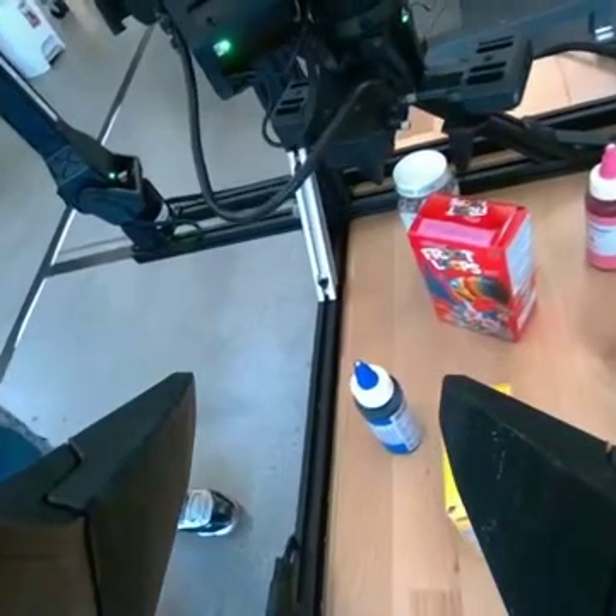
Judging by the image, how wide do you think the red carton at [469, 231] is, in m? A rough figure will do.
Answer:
~0.08 m
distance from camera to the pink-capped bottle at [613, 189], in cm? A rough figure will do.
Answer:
~39 cm
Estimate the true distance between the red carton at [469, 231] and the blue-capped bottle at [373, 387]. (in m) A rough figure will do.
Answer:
~0.13 m
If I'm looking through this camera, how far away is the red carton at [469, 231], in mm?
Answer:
~385 mm
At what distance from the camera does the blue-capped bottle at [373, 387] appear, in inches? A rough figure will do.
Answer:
~15 in
